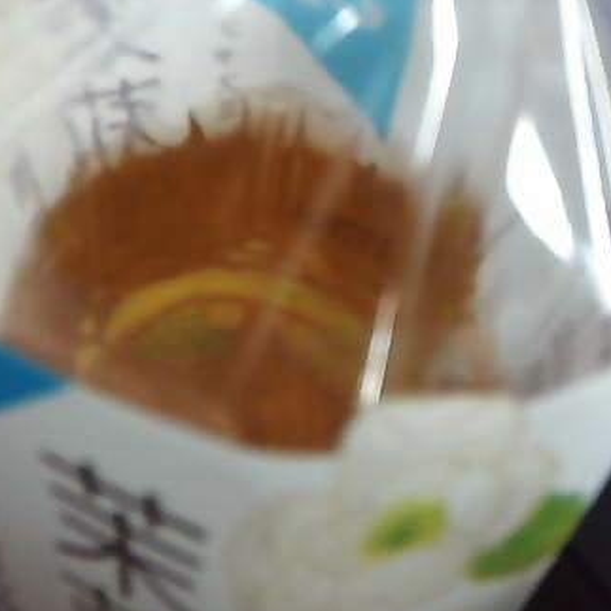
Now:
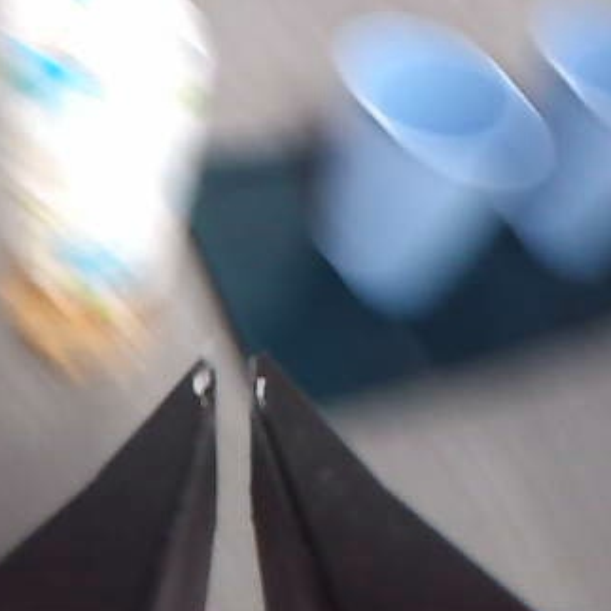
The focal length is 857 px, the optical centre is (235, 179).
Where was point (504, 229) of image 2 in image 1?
out of view
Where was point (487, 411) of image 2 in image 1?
out of view
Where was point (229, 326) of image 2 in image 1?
hidden
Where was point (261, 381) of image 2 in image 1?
on the gripper
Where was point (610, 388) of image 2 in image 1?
out of view
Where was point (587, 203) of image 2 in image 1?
out of view
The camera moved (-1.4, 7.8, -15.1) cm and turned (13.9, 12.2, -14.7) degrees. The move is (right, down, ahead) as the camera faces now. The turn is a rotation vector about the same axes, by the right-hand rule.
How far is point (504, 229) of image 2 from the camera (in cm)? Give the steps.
Same point in image 1: out of view, so can't triangulate
Estimated depth ≈ 49.4 cm
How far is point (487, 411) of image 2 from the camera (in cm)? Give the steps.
Same point in image 1: out of view, so can't triangulate
Estimated depth ≈ 41.1 cm
